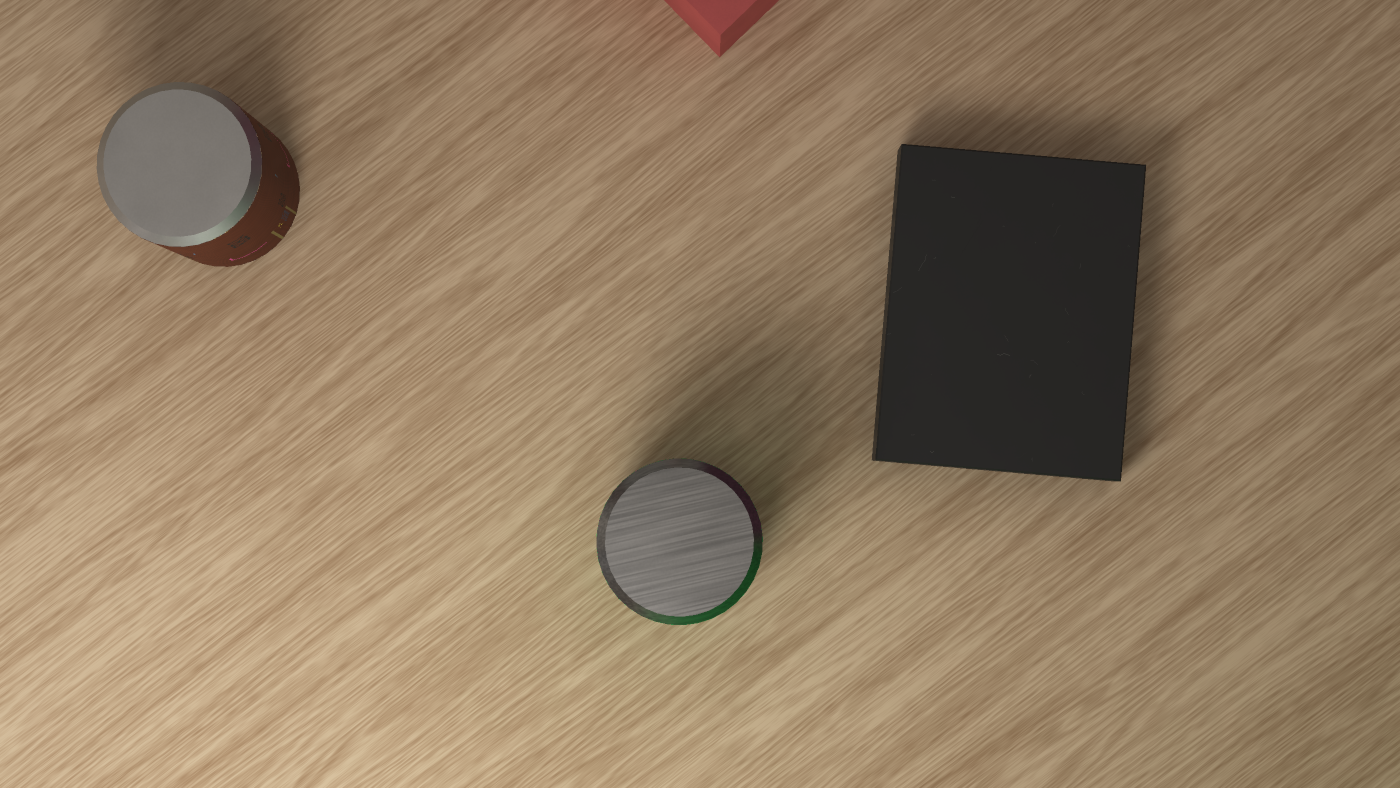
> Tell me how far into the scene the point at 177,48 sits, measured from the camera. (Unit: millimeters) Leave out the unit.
1190
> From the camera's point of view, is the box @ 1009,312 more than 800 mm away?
yes
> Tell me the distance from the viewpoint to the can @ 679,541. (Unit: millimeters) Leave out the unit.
1071
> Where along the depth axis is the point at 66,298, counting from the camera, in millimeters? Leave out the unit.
1185
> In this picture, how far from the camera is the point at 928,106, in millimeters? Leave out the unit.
1188
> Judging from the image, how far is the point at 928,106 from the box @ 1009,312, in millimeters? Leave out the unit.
112
